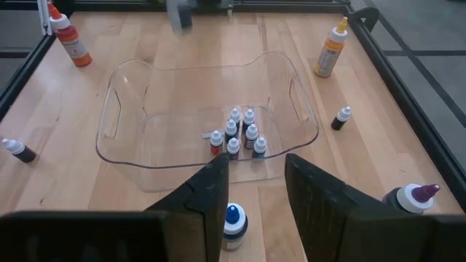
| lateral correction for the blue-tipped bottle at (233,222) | left |
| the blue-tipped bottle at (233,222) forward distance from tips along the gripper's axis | 3.5 in |
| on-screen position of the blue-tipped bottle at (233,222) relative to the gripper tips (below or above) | below |
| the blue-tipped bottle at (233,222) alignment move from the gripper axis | 0.4 in to the left; 4.3 in down |
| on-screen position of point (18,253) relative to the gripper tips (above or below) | below |
